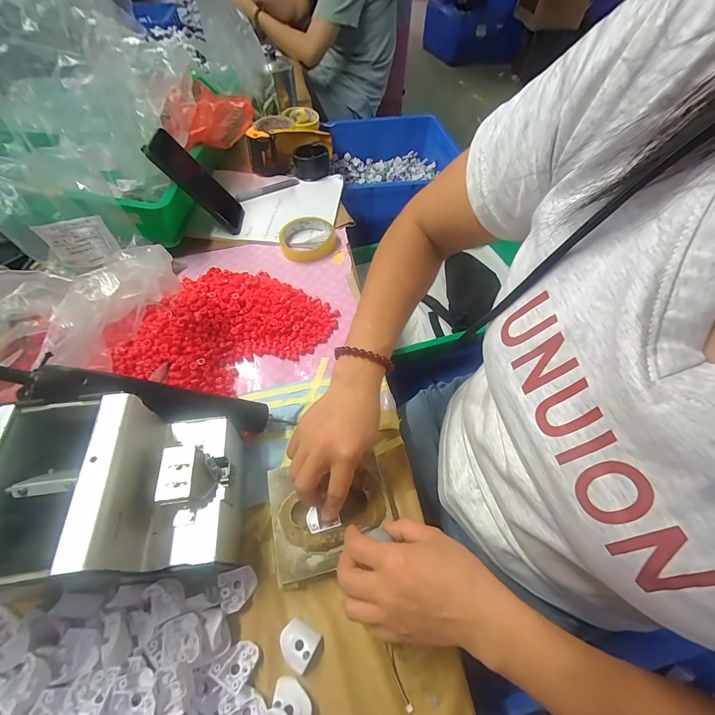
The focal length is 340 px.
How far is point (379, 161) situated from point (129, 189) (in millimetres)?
994

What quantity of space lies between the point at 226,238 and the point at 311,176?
0.233 metres

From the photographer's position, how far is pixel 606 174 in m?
0.177

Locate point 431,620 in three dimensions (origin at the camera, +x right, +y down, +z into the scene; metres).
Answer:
(0.050, 0.179, 0.233)

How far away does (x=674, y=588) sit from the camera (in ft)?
0.496

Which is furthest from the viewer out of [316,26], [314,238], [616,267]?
[316,26]

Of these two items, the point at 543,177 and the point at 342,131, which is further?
the point at 342,131

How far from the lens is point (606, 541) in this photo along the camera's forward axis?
6.85 inches

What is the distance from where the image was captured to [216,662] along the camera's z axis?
0.281 metres

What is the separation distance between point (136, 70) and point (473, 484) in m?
0.824

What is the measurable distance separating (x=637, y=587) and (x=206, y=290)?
0.531 meters

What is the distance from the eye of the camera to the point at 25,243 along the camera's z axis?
492 millimetres

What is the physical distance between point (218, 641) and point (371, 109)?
1.676 metres

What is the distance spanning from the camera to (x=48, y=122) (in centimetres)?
65.0

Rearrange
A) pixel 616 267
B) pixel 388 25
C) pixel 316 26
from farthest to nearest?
pixel 388 25 → pixel 316 26 → pixel 616 267

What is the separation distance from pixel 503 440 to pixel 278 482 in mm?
222

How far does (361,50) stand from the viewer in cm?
128.2

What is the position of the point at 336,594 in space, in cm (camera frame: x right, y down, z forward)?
(-1.9, 22.0, 31.8)

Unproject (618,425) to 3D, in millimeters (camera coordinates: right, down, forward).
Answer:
(125, 32, 164)

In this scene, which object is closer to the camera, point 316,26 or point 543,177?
point 543,177

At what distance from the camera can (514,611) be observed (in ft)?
0.744

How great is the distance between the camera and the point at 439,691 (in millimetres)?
283

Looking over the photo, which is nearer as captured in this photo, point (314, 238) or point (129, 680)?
point (129, 680)
